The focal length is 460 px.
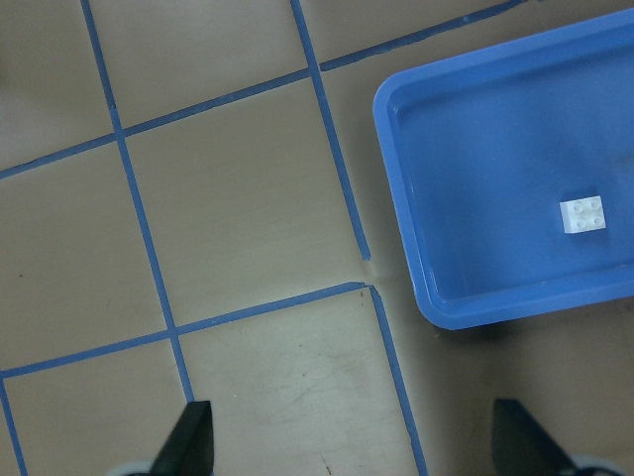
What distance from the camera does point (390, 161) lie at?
46.5 centimetres

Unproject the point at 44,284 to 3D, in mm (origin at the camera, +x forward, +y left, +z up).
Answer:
(562, 341, -57)

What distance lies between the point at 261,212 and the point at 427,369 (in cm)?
25.2

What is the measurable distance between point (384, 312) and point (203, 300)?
0.209m

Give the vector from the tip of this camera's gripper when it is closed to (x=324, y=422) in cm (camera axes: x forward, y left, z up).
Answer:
(35.6, 0.8, -15.1)

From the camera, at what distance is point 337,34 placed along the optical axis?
0.503 meters

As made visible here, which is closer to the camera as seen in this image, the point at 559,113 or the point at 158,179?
the point at 559,113

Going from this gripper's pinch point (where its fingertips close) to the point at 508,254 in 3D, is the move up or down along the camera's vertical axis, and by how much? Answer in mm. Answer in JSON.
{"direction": "up", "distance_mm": 41}

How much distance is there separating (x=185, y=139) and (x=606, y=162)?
45.4cm

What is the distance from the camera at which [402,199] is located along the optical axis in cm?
46.5

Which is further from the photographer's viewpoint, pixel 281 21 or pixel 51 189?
pixel 51 189

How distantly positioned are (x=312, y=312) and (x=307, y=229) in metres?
0.094

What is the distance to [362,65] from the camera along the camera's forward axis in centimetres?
50.0

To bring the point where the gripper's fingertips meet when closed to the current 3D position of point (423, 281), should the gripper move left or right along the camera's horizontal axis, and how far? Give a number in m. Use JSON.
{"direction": "right", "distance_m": 0.092}

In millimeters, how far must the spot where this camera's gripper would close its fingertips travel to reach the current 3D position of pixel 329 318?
353

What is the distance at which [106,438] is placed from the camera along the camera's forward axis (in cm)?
55.6

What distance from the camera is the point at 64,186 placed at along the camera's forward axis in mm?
555

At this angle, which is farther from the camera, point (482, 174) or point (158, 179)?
point (158, 179)

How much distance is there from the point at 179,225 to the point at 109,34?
0.242 meters

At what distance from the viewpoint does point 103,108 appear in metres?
0.545

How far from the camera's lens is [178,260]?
537mm

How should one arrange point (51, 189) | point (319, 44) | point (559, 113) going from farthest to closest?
point (51, 189), point (319, 44), point (559, 113)

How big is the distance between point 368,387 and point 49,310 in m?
0.398

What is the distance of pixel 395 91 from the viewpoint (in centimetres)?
46.6

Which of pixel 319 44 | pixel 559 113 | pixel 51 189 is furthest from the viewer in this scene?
pixel 51 189

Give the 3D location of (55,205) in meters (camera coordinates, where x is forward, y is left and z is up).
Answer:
(0.557, 0.323, 0.039)

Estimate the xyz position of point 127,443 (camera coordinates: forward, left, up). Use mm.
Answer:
(552, 234, -249)
